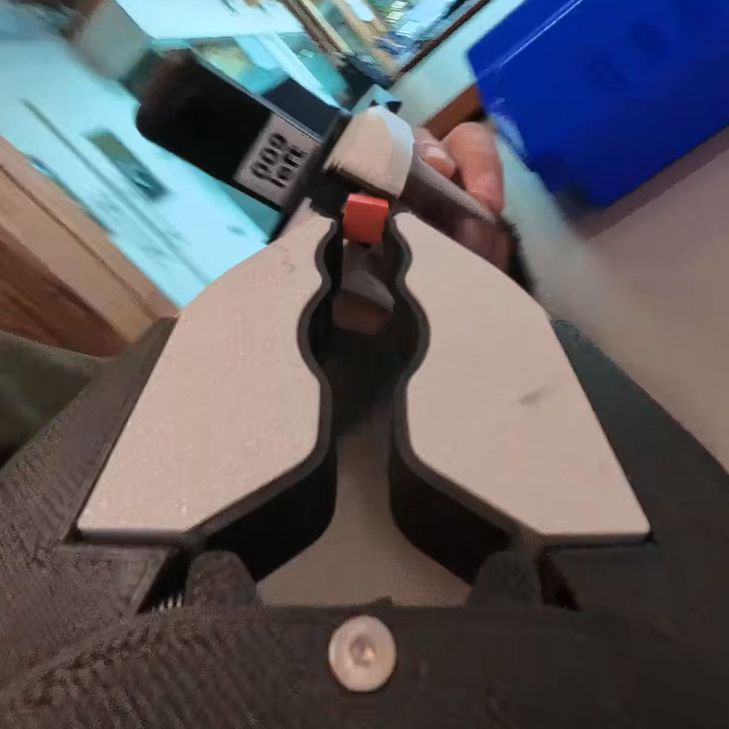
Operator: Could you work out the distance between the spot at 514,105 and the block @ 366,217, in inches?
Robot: They're about 7.1 inches apart.
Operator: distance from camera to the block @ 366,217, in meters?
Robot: 0.136 meters, roughly.
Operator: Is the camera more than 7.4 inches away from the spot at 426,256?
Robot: No
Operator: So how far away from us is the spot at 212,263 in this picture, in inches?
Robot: Estimated at 191.8 inches.
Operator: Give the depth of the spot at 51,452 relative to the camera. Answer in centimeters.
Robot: The spot at 51,452 sits about 7.6 centimeters away.
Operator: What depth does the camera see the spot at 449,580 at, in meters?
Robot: Approximately 0.212 meters.
